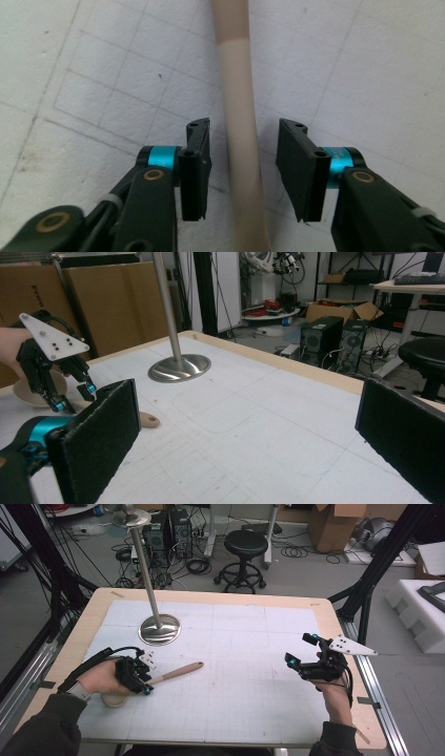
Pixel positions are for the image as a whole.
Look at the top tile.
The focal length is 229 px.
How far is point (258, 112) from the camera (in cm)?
11.1
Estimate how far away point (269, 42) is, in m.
0.11
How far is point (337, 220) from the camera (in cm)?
7.0
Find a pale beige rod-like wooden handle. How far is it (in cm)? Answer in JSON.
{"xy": [238, 115], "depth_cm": 8.9}
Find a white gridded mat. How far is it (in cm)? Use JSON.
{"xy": [100, 94], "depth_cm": 11.2}
